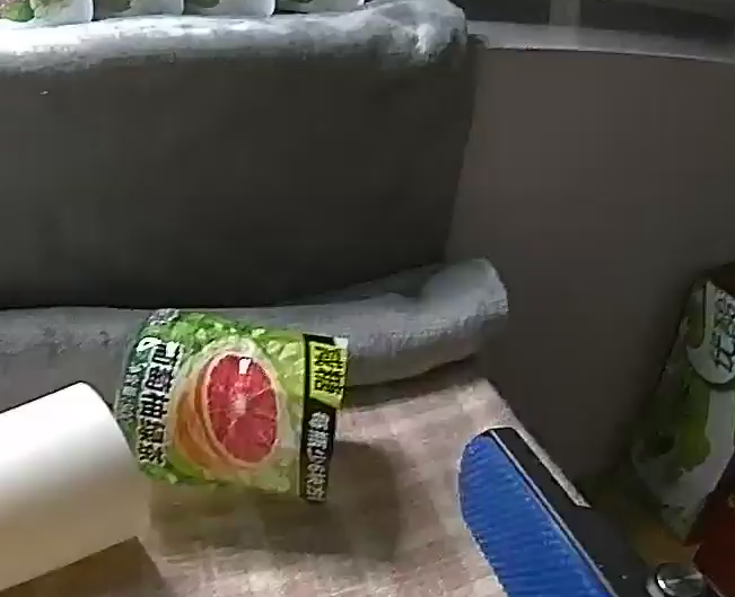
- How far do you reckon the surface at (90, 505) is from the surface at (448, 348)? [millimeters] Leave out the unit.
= 225
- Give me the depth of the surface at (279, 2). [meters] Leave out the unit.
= 0.467
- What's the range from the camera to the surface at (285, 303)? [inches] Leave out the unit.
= 17.1
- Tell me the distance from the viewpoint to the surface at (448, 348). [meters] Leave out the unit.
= 0.405
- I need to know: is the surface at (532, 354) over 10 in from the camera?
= Yes.
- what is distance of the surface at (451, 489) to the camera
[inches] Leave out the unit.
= 13.6
